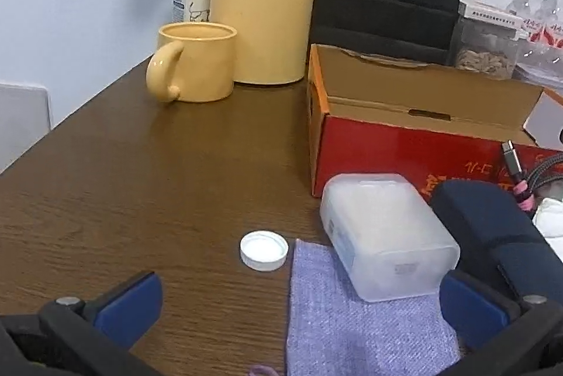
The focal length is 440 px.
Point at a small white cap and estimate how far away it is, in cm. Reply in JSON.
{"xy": [263, 249], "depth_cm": 27.2}
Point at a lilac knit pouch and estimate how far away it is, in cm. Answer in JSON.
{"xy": [363, 331], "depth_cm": 22.8}
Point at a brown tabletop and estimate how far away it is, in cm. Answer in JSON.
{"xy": [100, 185], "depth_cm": 32.6}
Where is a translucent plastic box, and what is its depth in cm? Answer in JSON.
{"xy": [386, 238], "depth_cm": 24.6}
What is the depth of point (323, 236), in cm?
30.6
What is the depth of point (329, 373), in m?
0.199
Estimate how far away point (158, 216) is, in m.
0.301
